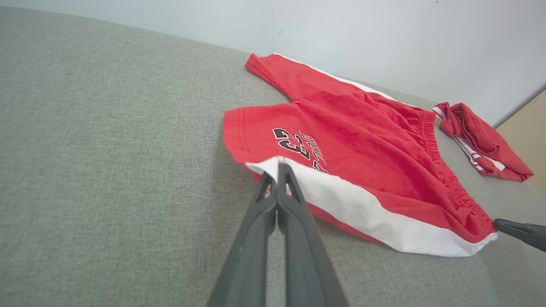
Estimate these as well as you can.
* **the spot at pixel x=343, y=40 depth value:** 55.7 cm
* **the garment near x=367, y=140 depth value:** 24.2 cm
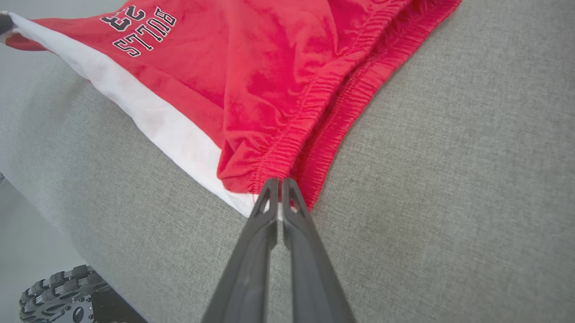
* **the spot at pixel x=129, y=230 depth value:** 15.6 cm
* **the spot at pixel x=189, y=240 depth value:** 14.0 cm
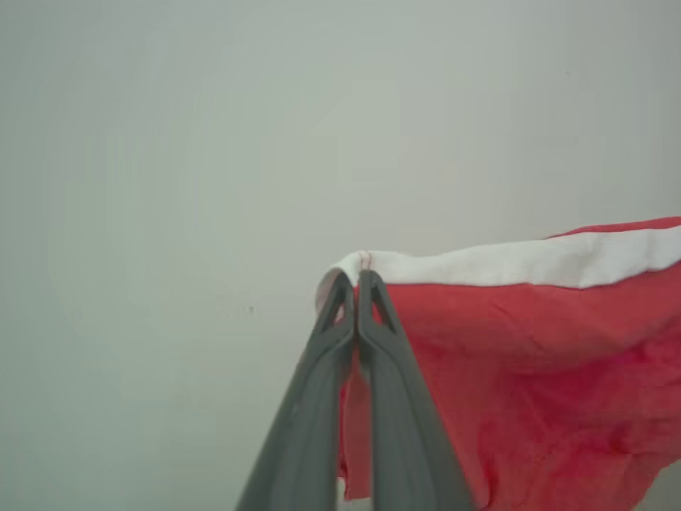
* **the spot at pixel x=223, y=100 depth value:** 38.6 cm
* **the spot at pixel x=70, y=99 depth value:** 35.2 cm
